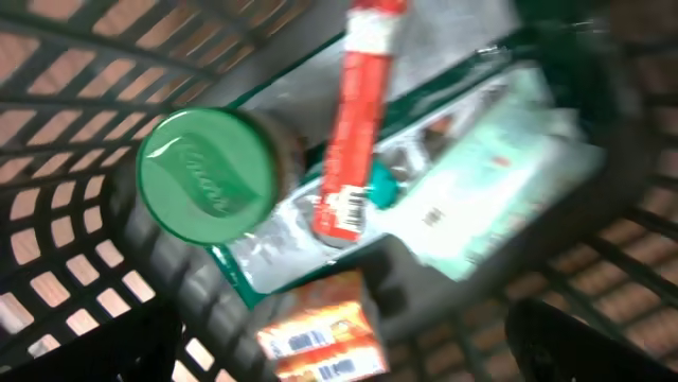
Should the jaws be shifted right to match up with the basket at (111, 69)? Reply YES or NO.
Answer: NO
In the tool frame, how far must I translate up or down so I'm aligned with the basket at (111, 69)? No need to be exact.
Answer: It's 5 centimetres up in the gripper's frame.
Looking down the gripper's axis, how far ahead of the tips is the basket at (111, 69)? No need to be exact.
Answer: 8 centimetres along the approach axis.
